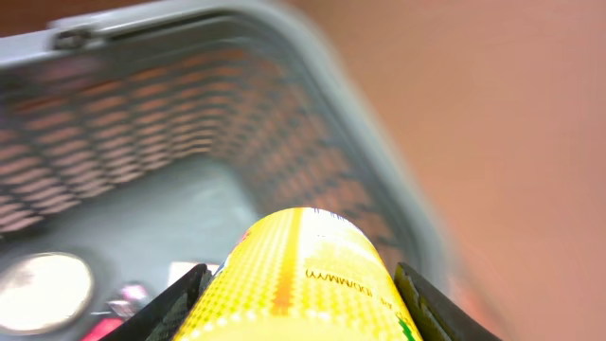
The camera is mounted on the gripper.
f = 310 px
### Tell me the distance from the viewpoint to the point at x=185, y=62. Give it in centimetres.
Roughly 24.9 centimetres.

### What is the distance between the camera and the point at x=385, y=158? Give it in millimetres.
Roughly 251 millimetres.

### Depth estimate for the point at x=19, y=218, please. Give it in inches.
Roughly 12.1 inches.

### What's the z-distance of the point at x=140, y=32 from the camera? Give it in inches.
Roughly 7.8 inches.

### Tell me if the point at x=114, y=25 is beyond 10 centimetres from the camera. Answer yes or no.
Yes.

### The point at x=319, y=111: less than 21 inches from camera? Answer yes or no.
Yes.

